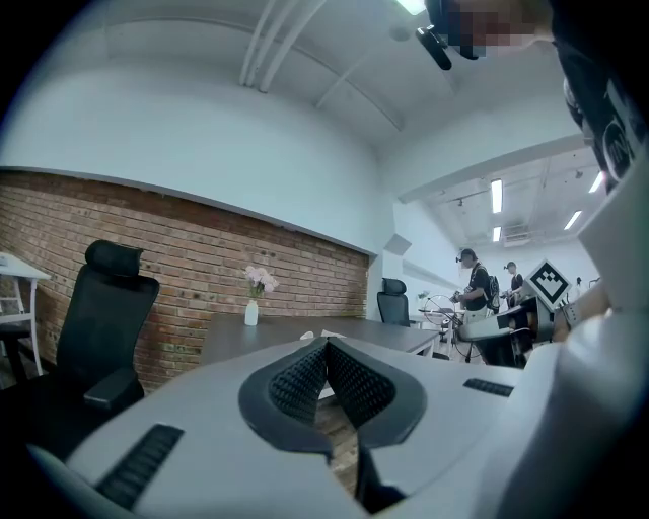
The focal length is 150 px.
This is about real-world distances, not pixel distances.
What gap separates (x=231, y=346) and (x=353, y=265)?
131.3 cm

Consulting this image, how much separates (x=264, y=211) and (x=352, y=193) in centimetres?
96.8

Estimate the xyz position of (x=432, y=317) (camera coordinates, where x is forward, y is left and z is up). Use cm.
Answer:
(162.6, -135.4, -72.1)

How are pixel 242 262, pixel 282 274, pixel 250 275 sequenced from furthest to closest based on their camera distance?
pixel 282 274 → pixel 242 262 → pixel 250 275

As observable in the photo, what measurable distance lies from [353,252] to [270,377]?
61.64 inches

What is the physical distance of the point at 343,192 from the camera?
143.6 centimetres

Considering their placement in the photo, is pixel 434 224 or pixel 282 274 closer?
pixel 282 274

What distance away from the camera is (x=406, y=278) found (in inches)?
84.98

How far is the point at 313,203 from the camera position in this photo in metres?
1.208

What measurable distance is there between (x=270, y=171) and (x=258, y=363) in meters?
1.245

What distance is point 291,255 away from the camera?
1185 mm

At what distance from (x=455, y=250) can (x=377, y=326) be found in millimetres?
5575

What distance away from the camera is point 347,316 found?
1.378 meters

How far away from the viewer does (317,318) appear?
45.02 inches

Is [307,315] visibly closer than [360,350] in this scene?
No

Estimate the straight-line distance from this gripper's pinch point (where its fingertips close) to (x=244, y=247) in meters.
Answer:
1.049

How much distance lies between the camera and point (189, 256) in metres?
0.769

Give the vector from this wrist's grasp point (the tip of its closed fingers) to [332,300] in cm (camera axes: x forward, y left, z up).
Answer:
(124.0, -5.9, -30.8)

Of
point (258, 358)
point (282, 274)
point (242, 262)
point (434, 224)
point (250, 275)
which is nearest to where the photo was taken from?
point (258, 358)

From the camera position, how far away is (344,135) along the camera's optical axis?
1.626 metres

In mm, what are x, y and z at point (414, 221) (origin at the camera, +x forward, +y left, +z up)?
(2384, -1548, 679)

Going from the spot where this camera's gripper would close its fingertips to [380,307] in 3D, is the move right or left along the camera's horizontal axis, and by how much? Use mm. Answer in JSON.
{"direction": "right", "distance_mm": 483}

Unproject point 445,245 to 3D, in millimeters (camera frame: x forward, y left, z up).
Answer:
(3556, -3321, 408)

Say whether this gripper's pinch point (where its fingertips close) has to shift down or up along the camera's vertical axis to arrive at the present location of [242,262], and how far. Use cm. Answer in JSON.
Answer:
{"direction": "up", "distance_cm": 4.4}

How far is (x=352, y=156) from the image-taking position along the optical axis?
5.354 feet

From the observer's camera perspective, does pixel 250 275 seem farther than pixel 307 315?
No

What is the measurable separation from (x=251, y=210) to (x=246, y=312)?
63.5 cm
